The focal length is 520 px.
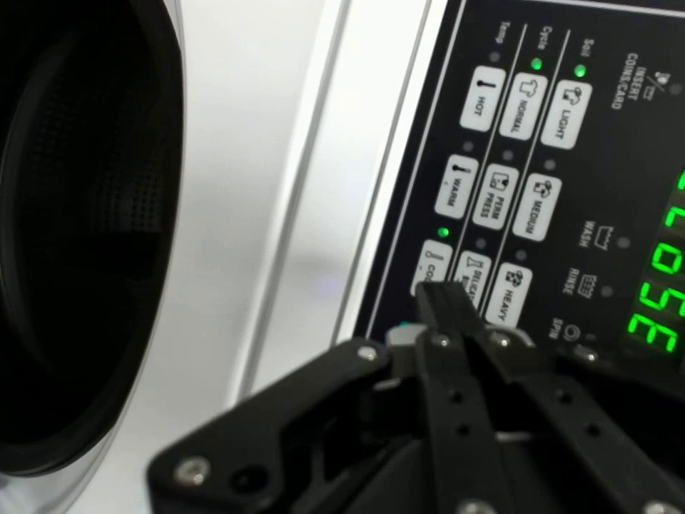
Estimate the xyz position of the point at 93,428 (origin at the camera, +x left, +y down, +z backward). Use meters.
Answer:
(0.162, 0.112, -0.340)

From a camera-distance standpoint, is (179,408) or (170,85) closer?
(179,408)

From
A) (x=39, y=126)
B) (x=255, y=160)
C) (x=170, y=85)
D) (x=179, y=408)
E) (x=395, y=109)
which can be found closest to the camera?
(x=395, y=109)

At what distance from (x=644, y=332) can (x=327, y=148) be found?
13.9cm

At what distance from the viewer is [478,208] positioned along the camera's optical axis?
0.20m

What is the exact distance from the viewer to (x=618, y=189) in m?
0.18

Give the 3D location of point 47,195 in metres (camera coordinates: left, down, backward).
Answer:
(0.345, -0.071, -0.613)

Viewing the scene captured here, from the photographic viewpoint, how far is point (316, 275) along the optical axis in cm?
22.8

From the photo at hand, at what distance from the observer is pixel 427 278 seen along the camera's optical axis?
207 mm

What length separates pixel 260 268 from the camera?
0.794ft

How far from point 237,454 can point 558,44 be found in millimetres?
176

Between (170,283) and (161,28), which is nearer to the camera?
(170,283)

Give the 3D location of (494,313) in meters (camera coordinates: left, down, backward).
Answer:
(-0.057, 0.021, -0.197)

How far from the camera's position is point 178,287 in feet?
0.88

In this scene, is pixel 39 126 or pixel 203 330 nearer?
pixel 203 330

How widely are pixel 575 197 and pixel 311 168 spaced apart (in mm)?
107

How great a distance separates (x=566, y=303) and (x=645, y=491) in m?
0.12

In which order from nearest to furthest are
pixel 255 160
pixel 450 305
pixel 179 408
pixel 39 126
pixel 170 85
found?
pixel 450 305 → pixel 255 160 → pixel 179 408 → pixel 170 85 → pixel 39 126

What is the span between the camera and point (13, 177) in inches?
23.65

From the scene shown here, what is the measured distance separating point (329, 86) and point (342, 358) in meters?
0.14

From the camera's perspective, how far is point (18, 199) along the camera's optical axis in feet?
1.99

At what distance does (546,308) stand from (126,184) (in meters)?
0.55

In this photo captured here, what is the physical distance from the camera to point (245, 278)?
0.25m
